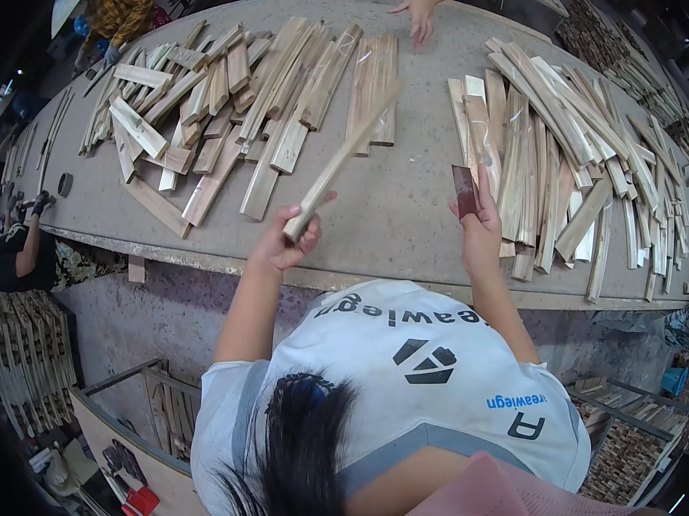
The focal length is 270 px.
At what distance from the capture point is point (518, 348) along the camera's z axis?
0.318 metres

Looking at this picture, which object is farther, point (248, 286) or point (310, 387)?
point (248, 286)

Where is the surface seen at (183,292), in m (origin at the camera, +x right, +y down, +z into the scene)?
(-0.979, 0.206, 1.385)

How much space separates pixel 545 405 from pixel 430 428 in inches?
4.97

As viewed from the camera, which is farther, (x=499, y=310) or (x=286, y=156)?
(x=286, y=156)

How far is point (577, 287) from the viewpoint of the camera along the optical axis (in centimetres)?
48.3

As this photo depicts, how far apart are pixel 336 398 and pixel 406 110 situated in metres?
0.573

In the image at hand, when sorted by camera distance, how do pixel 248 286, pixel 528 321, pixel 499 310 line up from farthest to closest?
pixel 528 321
pixel 248 286
pixel 499 310

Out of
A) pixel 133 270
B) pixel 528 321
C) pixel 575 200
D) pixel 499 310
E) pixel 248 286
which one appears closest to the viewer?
pixel 499 310

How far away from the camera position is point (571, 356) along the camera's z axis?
1288mm

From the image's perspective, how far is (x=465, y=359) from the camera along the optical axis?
22.3 centimetres

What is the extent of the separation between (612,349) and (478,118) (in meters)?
2.643

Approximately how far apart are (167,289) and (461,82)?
1785 millimetres

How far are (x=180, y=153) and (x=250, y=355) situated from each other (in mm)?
433

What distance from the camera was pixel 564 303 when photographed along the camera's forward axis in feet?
1.607

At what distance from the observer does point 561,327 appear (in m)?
1.272

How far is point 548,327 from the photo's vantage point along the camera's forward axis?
1271 mm

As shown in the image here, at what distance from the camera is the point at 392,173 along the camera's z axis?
51.5 cm

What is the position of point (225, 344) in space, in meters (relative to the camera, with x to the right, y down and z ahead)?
(-0.184, 0.130, 0.360)

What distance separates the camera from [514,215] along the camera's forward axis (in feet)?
1.387

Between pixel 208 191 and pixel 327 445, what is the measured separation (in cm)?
52.4

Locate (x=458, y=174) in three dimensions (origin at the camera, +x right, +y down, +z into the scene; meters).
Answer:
(0.167, -0.125, 0.352)

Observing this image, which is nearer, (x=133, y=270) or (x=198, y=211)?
(x=198, y=211)
